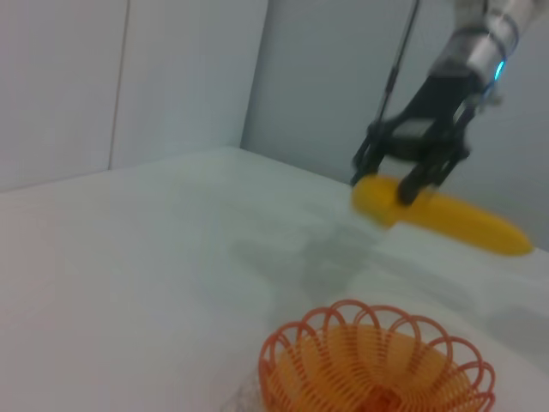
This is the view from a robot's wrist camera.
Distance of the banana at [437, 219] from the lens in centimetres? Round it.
about 46 cm
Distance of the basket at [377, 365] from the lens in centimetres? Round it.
about 38 cm
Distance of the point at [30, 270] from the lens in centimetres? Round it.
about 43 cm
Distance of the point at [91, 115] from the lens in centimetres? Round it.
about 63 cm
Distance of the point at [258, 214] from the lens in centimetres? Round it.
about 68 cm
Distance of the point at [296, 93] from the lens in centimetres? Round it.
about 98 cm
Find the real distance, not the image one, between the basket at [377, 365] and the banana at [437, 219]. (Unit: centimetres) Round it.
about 15 cm
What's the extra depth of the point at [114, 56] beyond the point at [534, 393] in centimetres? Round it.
about 21 cm
